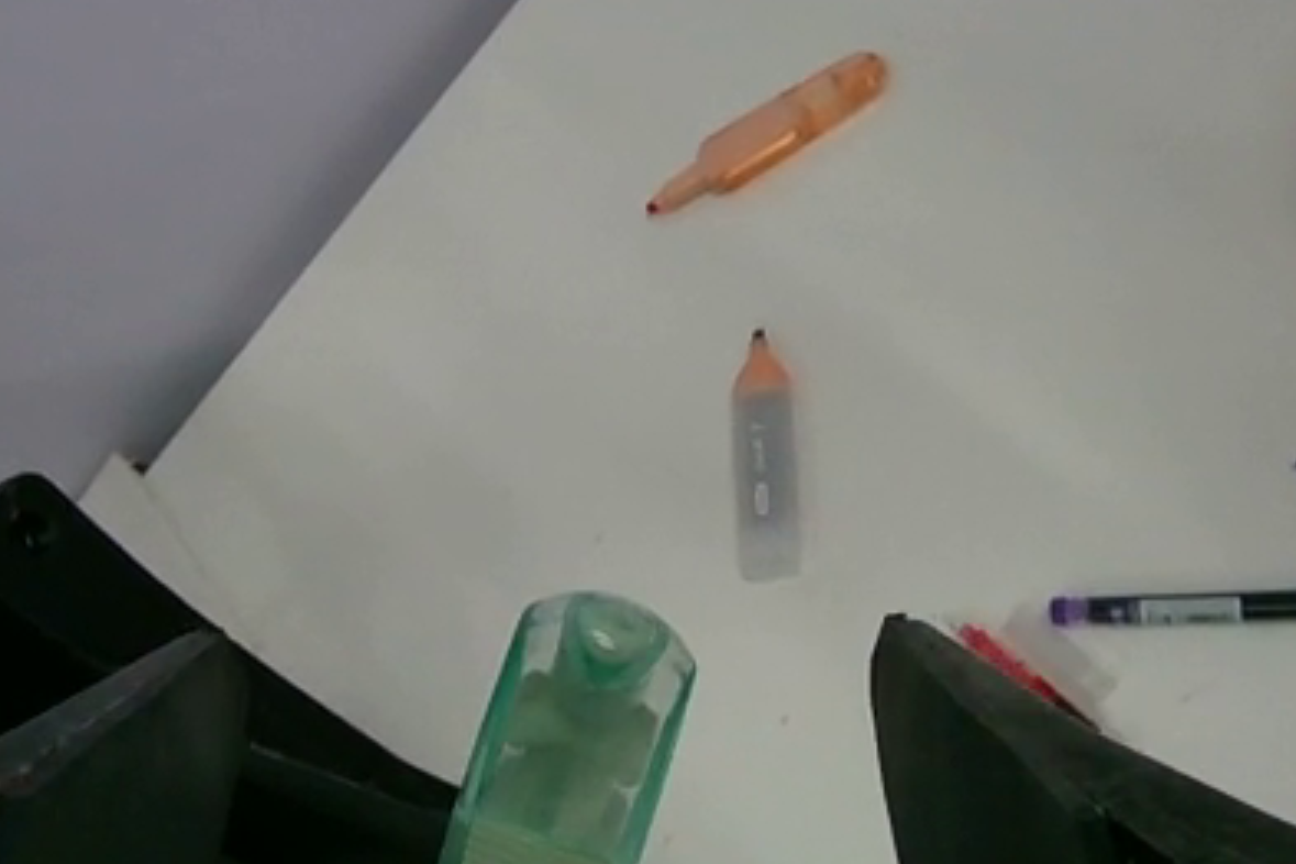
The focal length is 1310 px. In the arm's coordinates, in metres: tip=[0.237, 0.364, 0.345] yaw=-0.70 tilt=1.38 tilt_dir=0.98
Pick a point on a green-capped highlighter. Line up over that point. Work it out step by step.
Green-capped highlighter: pixel (582, 723)
Going straight down, the gripper lands at: (581, 671)
Error right in the picture: about -0.005 m
Error up in the picture: about -0.004 m
Picture right, in the arm's axes = (cos(yaw), sin(yaw)) = (cos(-0.70), sin(-0.70)) = (0.765, -0.644)
Picture up, in the arm's axes = (-sin(yaw), cos(yaw)) = (0.644, 0.765)
Move = error right * picture right + error up * picture up = -0.005 * (0.765, -0.644) + (-0.004) * (0.644, 0.765) = (-0.006, 0.000) m
New position = tip + move = (0.237, 0.364) + (-0.006, 0.000) = (0.231, 0.364) m
Length of the move = sqrt((-0.006)^2 + 0.000^2) = 0.006 m
Lined up to begin with (within 0.02 m)? 0.006 < 0.02, so yes
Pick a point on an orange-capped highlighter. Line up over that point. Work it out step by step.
Orange-capped highlighter: pixel (839, 90)
Going straight down, the gripper lands at: (581, 671)
Error right in the picture: about -0.043 m (measured in the arm's xy plane; from this camera angle, the point appears right of the landing spot)
Error up in the picture: about 0.343 m
Picture right, in the arm's axes = (cos(yaw), sin(yaw)) = (cos(-0.70), sin(-0.70)) = (0.765, -0.644)
Picture up, in the arm's axes = (-sin(yaw), cos(yaw)) = (0.644, 0.765)
Move = error right * picture right + error up * picture up = -0.043 * (0.765, -0.644) + 0.343 * (0.644, 0.765) = (0.188, 0.290) m
New position = tip + move = (0.237, 0.364) + (0.188, 0.290) = (0.425, 0.654) m
Length of the move = sqrt(0.188^2 + 0.290^2) = 0.346 m
Lined up to begin with (within 0.02 m)? 0.346 >= 0.02, so no
